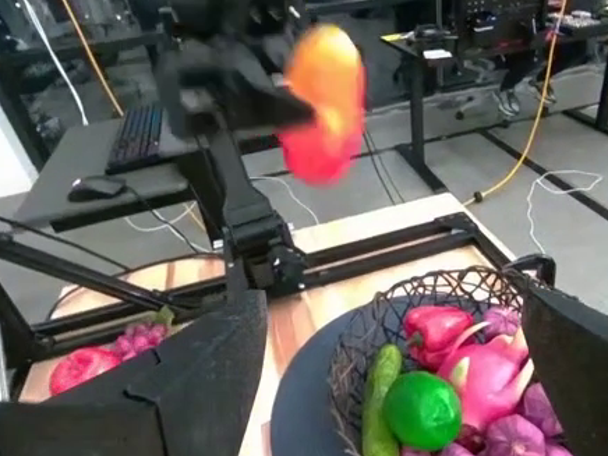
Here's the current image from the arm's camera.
**Question:** camera to the point at (343, 117) distance pls
In millimetres, please. Roughly is fine.
**Answer:** 307 mm

**Question:** From this vantage point, how far off is the point at (181, 313) in millimetres? Roughly is fine.
**Answer:** 716 mm

**Question:** Which one is closer to the lens, the point at (317, 3) or the point at (487, 212), in this image?
**Answer:** the point at (487, 212)

**Question:** How far off is the point at (255, 57) from whoever took this picture in millimetres? Roughly is fine.
**Answer:** 339 mm

**Question:** Which one is less deep in the scene, the point at (103, 28) or the point at (57, 380)?
**Answer:** the point at (57, 380)

